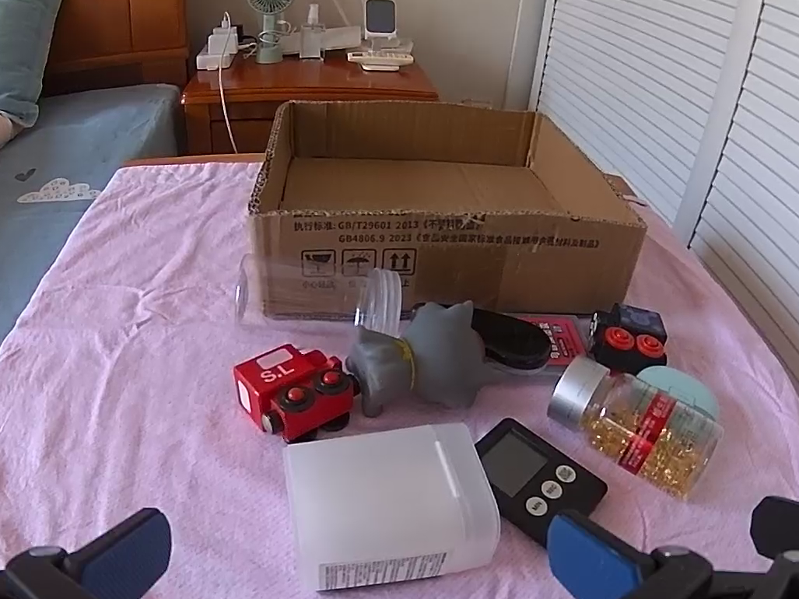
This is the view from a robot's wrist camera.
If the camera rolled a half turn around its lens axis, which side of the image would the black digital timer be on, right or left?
Left
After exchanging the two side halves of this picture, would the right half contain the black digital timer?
No
